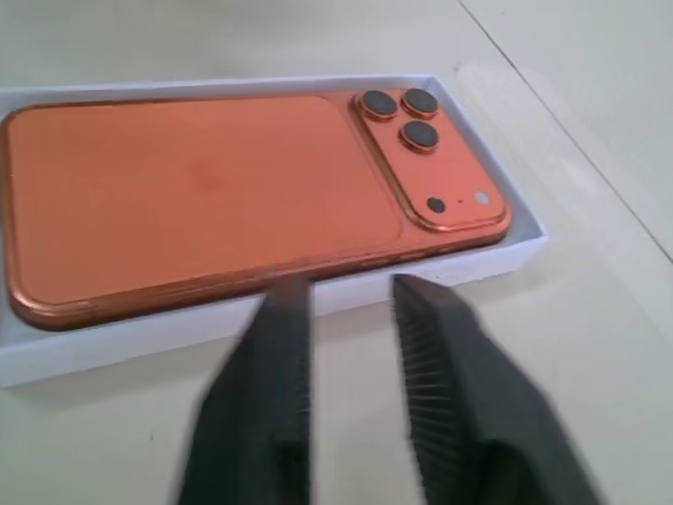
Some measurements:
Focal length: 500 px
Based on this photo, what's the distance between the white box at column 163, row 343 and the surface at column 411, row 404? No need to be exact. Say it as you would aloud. Nine centimetres.
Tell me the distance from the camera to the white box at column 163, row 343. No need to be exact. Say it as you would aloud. Fourteen centimetres.
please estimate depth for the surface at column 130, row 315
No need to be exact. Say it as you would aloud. Thirteen centimetres.
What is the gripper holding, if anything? The gripper isn't holding anything.
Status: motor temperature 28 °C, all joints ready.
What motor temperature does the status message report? 28 °C
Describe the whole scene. An orange smartphone lies face down in a shallow white box, with its rear cameras showing. The box sits on a pale surface with a thin dark line running across one corner. Two dark gripper fingers reach in from the bottom of the view.
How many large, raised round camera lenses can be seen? Three
